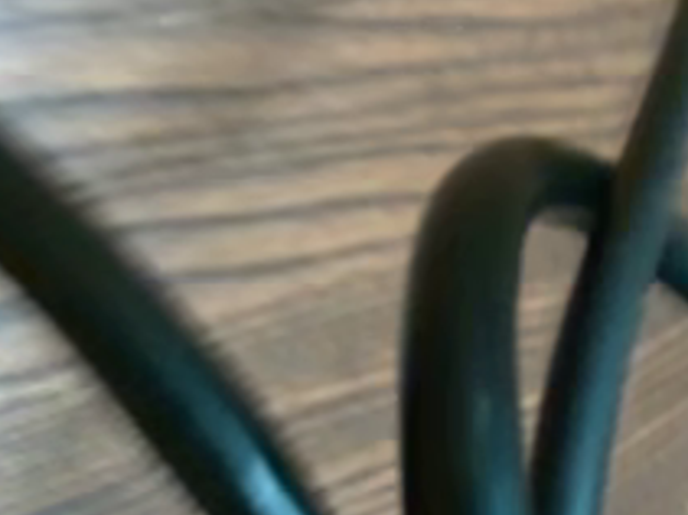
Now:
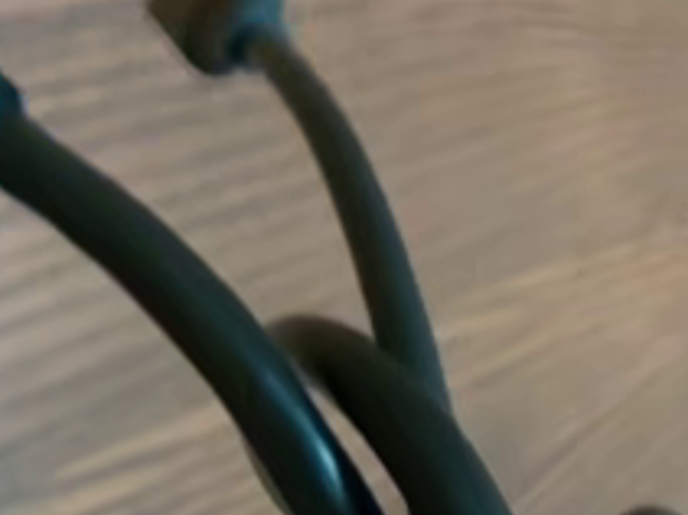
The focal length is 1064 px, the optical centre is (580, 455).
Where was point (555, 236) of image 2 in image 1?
out of view
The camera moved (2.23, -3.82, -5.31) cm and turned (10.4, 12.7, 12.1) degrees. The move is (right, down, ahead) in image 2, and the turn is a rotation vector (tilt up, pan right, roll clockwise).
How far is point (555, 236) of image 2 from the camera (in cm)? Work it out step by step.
Match in image 1: out of view, so can't triangulate
Depth ~ 48.9 cm
